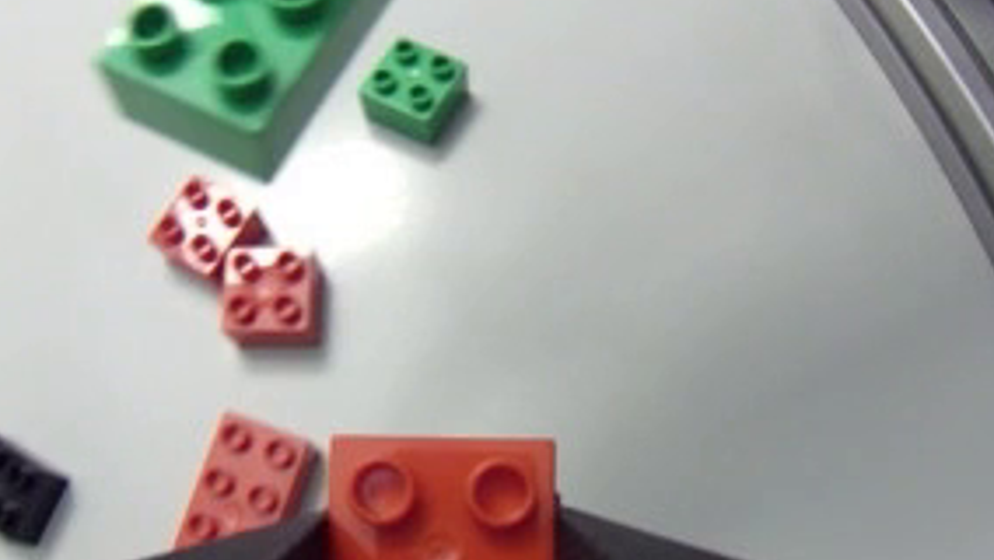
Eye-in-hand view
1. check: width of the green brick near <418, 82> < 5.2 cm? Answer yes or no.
yes
